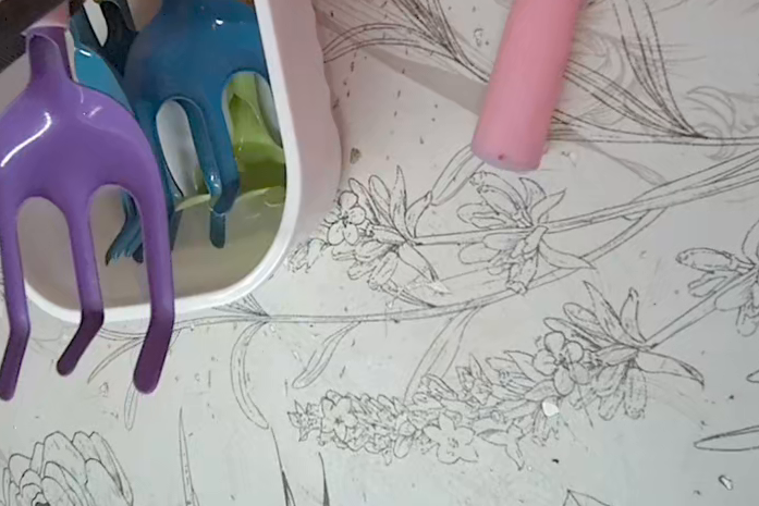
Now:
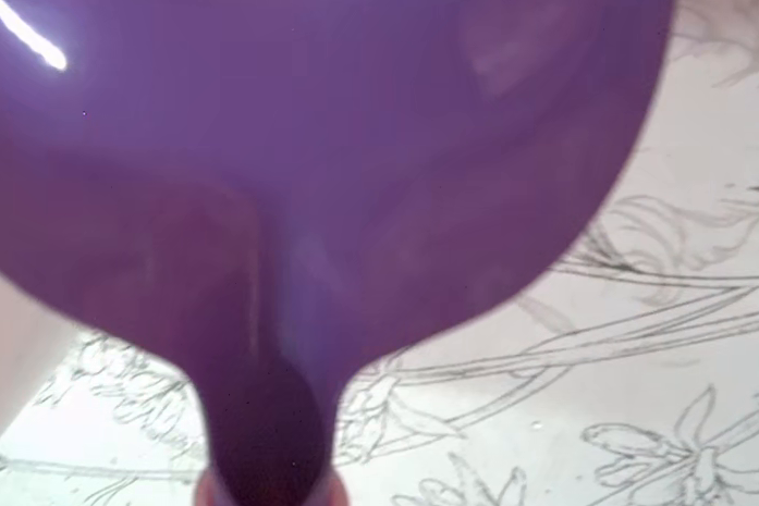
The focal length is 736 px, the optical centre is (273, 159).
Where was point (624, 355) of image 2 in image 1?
[701, 197]
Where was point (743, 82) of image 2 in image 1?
out of view
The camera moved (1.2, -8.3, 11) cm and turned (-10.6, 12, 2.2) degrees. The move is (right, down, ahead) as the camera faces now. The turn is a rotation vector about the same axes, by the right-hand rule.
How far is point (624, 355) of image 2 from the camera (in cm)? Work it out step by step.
Same point in image 1: (701, 197)
Lens distortion: small, but non-square pixels can throw off triangulation
Estimated depth ≈ 16.7 cm
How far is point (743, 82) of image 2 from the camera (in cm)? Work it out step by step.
Same point in image 1: out of view, so can't triangulate
Estimated depth ≈ 14.6 cm
